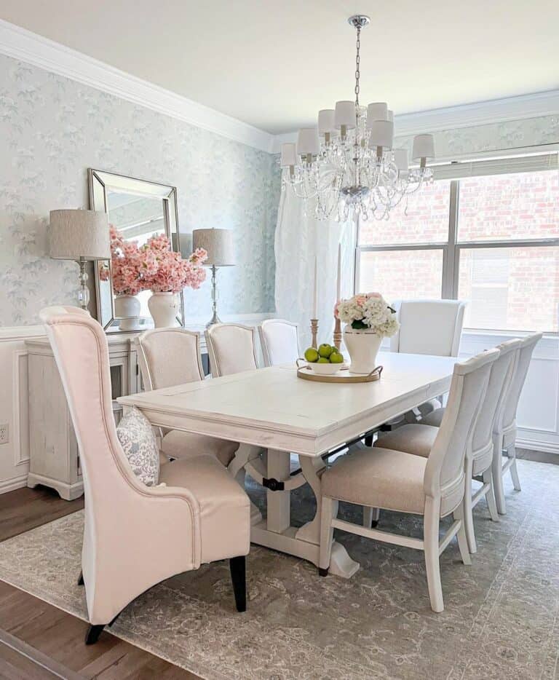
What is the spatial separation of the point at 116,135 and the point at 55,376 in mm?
1701

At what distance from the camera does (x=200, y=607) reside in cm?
207

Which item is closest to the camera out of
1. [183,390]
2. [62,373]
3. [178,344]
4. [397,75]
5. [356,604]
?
[62,373]

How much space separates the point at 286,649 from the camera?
6.02 feet

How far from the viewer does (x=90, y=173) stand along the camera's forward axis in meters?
3.59

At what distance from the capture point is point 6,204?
3.15m

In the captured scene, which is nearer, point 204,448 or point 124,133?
point 204,448

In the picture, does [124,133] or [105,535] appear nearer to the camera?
[105,535]

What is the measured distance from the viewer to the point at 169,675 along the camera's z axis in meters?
1.71

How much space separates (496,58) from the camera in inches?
134

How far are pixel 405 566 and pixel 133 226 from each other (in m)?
2.79

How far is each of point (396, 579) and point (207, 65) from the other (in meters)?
3.14

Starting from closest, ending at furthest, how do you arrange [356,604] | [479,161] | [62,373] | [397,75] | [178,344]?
[62,373] < [356,604] < [178,344] < [397,75] < [479,161]

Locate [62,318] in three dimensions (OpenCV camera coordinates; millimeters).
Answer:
(-617, -61, 1597)

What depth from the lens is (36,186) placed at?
3293mm

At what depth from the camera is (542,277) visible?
433 cm

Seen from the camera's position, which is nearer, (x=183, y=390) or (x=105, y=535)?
(x=105, y=535)

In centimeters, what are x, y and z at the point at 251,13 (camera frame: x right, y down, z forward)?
(-14, -168, 288)

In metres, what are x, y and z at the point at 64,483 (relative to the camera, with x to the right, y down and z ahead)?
(-1.21, 0.81, 3.16)

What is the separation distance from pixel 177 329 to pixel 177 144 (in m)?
1.93

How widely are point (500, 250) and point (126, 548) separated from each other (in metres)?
3.78

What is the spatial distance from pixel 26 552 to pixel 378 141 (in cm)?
251

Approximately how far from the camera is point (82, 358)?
164cm
